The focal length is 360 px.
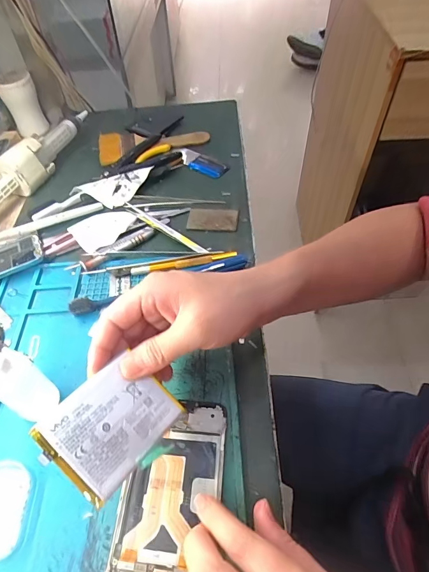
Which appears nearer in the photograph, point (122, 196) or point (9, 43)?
point (122, 196)

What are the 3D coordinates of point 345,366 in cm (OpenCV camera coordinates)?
(42.3, 26.6, 117.5)

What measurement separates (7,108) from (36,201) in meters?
0.187

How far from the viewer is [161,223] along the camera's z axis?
17.04 inches

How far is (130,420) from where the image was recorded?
0.236 m

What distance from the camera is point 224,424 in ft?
0.915

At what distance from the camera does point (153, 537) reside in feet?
0.767

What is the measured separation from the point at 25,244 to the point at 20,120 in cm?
26.9

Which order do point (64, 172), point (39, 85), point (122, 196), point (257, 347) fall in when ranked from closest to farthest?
point (257, 347) < point (122, 196) < point (64, 172) < point (39, 85)

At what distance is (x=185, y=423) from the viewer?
28.1 centimetres

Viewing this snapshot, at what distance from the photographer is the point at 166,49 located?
214.3 cm

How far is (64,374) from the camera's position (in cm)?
31.7

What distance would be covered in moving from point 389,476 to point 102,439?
0.398 metres

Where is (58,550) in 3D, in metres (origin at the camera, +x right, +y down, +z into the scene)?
(-0.108, 0.183, 0.232)

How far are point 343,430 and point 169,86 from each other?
2.425m

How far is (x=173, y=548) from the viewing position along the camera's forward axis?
0.230 metres

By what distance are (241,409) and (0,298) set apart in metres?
0.282

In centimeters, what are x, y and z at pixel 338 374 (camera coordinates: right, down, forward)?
(40.5, 29.4, 118.6)

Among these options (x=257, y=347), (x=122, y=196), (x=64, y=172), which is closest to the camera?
(x=257, y=347)

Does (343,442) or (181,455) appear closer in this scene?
(181,455)

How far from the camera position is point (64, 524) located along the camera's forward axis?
24.1 centimetres
